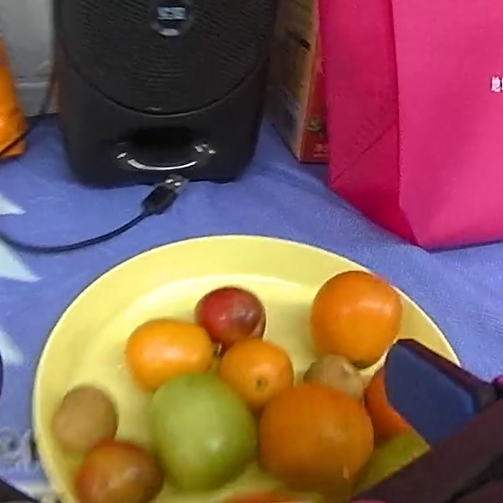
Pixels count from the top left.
Query: closer one? the small orange near x=166, y=348 / the yellow plate near x=162, y=283
(a) the small orange (b) the yellow plate
Result: a
Query: How wide is the green apple near x=202, y=424 from the gripper's point of view?
(a) 0.036 m (b) 0.023 m
Result: a
